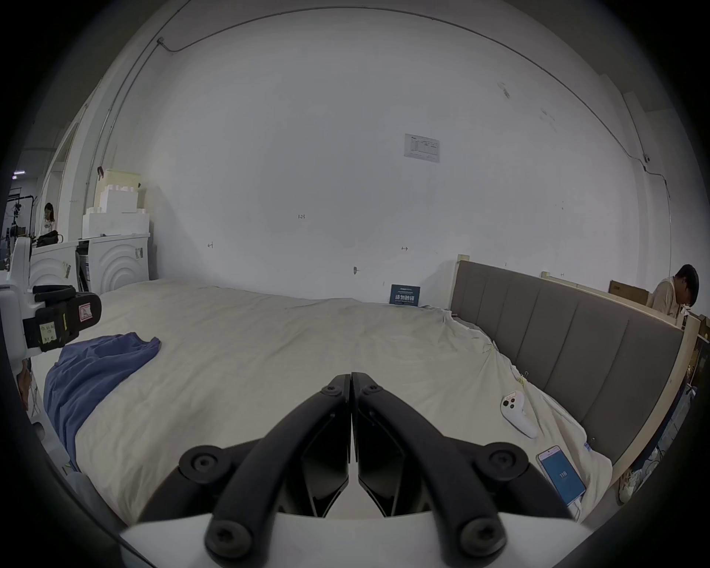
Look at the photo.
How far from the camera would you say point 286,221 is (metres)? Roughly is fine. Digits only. 1.16
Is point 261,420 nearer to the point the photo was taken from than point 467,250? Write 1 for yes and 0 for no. 1
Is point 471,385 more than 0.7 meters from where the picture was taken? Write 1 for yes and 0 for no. 0
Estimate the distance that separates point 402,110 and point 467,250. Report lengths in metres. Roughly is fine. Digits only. 0.98
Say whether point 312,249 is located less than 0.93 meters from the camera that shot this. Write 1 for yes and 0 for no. 0
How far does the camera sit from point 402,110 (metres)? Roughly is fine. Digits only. 1.00
